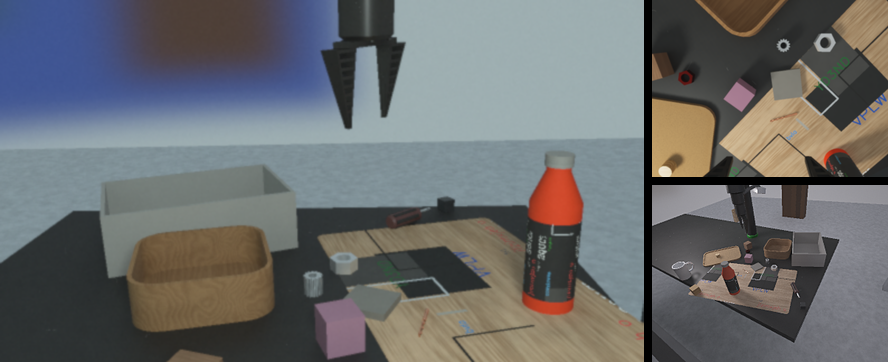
Prompt: What distance is the nut @ x=830, y=42 from the camera at?
Response: 35.3 centimeters

Prompt: Estimate depth: the tile @ x=787, y=84.
Response: 37.5 centimeters

Prompt: Find the distance between the tile @ x=787, y=84 and the nut @ x=830, y=42.
Response: 11.1 centimeters

Prompt: Is the bottle @ x=848, y=173 nearer to the point the photo was taken from than point x=766, y=147?
Response: yes

Prompt: Is point x=813, y=12 less than 80 centimeters away from where the picture was taken?
Response: yes

Prompt: How far away does the gear @ x=787, y=46 sit from the point where this was shot?
Response: 34.4 centimeters

